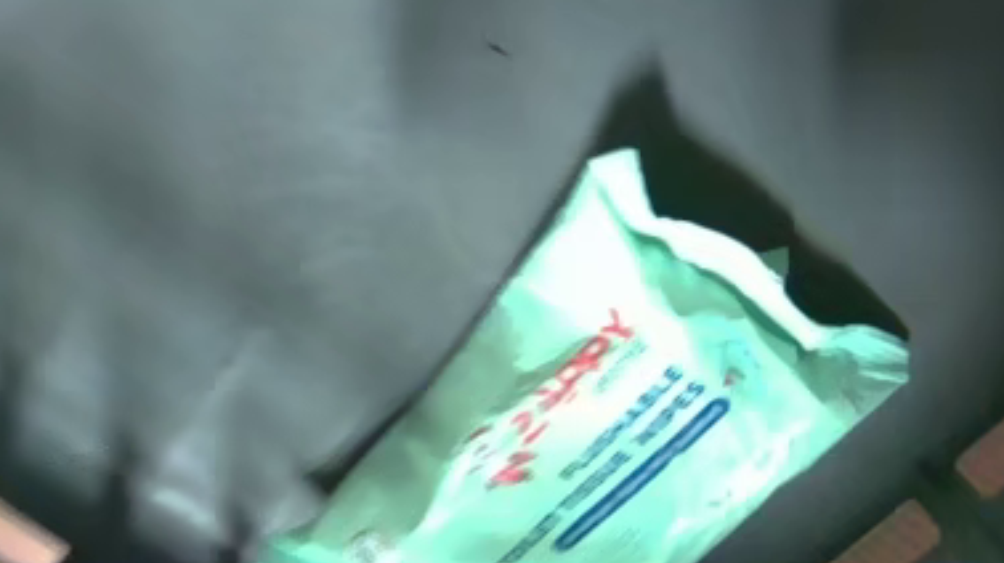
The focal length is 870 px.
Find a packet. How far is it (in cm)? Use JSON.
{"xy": [641, 394], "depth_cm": 17.3}
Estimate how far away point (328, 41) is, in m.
0.176
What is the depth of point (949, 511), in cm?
17.1
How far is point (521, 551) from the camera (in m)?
0.190
